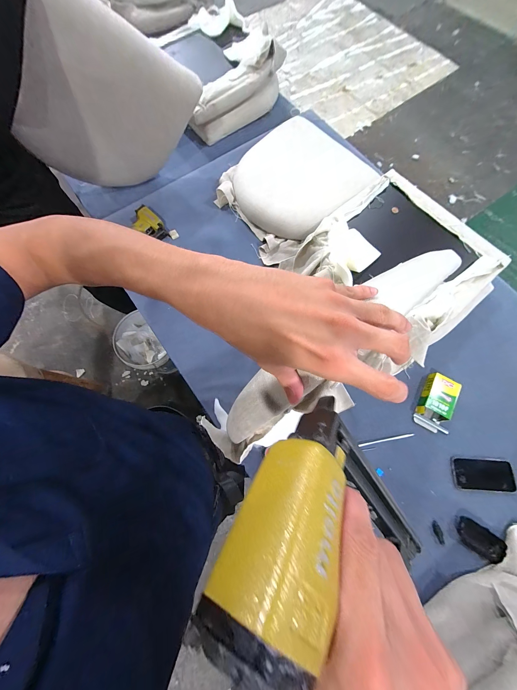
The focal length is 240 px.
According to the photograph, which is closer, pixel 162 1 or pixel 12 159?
pixel 12 159

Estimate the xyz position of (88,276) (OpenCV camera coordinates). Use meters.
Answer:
(-0.163, -0.066, 0.226)

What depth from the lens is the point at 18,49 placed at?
45.2 cm

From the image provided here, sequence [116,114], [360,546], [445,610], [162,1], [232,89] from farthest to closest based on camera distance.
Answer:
[162,1]
[232,89]
[116,114]
[445,610]
[360,546]

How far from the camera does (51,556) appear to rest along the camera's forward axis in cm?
16.3

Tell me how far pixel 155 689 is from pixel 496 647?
0.642 m

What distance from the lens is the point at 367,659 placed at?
0.308ft

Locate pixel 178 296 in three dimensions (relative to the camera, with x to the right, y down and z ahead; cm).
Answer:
(-5.7, -3.4, 16.7)

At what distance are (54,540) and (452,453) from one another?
33.66 inches

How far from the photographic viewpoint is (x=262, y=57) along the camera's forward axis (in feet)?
2.728

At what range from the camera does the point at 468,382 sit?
0.720 meters

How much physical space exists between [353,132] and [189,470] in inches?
108.51

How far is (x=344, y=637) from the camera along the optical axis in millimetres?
102

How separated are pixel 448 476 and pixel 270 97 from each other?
57.89 inches

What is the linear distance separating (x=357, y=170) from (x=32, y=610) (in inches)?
42.57

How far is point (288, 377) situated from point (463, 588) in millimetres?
777

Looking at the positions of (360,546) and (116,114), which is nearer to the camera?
(360,546)

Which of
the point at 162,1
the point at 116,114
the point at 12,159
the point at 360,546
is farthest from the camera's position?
the point at 162,1

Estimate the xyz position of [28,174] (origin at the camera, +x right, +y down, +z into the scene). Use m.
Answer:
(-0.636, -0.470, 0.651)

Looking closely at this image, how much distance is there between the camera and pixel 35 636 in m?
0.137

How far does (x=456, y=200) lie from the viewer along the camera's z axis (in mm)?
1854

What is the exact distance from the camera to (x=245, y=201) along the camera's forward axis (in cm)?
82.1
